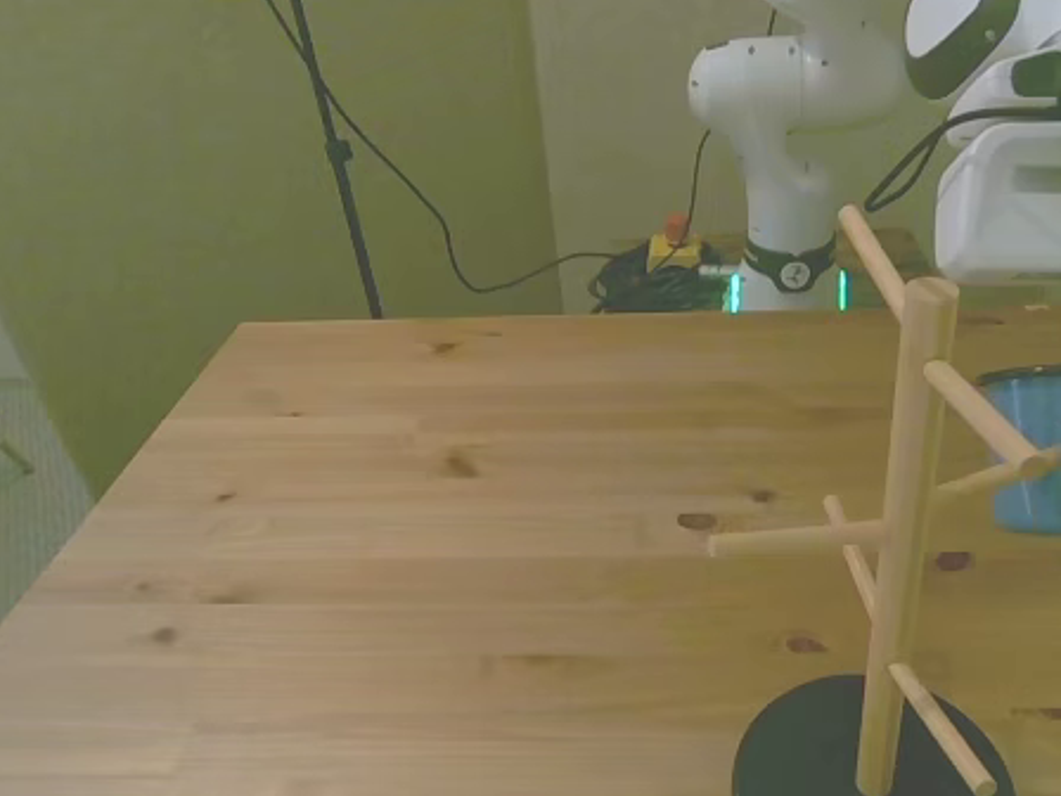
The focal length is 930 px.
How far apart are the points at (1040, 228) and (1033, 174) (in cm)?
3.0
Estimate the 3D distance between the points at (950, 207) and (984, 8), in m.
0.136
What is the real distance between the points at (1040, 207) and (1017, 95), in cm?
5.6
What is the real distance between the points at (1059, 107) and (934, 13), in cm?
13.1
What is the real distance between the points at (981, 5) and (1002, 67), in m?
0.083
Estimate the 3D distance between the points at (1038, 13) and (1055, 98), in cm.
7.5
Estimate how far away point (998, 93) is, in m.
0.459
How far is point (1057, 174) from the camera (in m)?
0.470
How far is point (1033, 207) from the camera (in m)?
0.464
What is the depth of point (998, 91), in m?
0.459
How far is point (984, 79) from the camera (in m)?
0.463
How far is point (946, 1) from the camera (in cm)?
54.9
